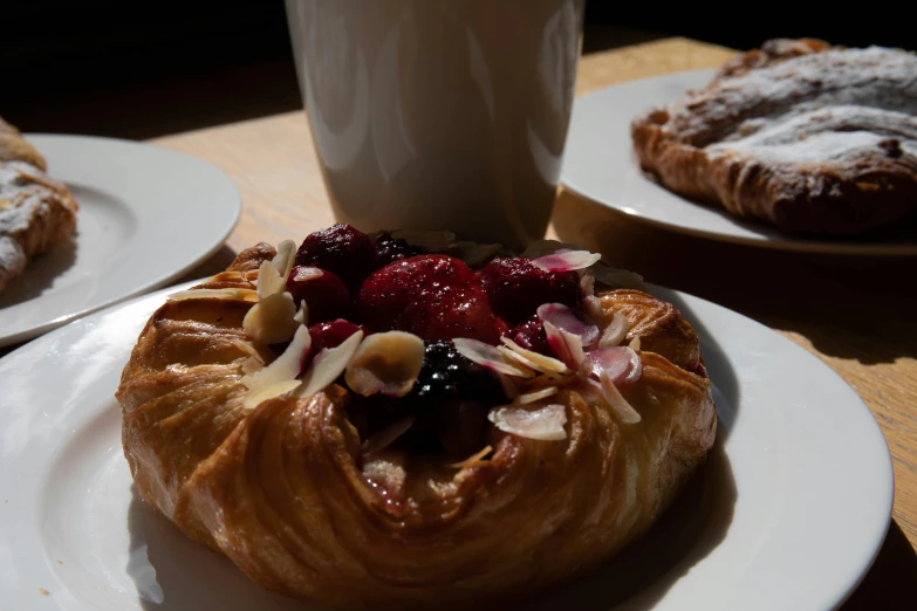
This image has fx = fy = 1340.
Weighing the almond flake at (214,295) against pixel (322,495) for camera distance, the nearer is pixel (322,495).
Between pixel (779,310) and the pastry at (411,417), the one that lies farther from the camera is pixel (779,310).
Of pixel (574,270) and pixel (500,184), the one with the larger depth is pixel (500,184).
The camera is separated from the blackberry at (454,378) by 22.4 cm.
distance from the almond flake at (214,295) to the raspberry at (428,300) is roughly 4.1 cm
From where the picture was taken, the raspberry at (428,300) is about 24.5 cm away.
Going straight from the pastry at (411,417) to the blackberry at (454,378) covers 1.0 cm.
